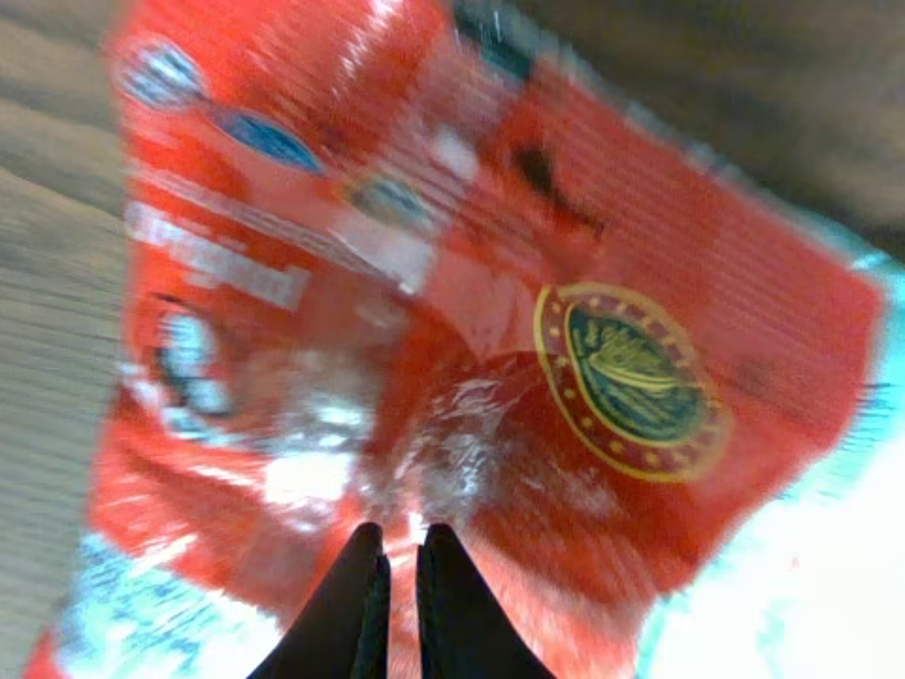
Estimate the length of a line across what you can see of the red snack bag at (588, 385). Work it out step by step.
Real size ≈ 13.5 cm
Edges: (125, 324), (846, 420)
Size in pixels = √((846 - 125)² + (420 - 324)²) = 727 px
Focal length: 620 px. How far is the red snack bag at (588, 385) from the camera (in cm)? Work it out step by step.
Depth = focal length · real size / size in pixels = 620 · 13.5 / 727 = 11.5 cm
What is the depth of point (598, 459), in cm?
11.5
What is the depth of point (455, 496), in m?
0.12
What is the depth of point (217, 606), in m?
0.13
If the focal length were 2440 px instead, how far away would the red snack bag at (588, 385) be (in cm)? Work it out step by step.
Depth = focal length · real size / size in pixels = 2440 · 13.5 / 727 = 45.3 cm
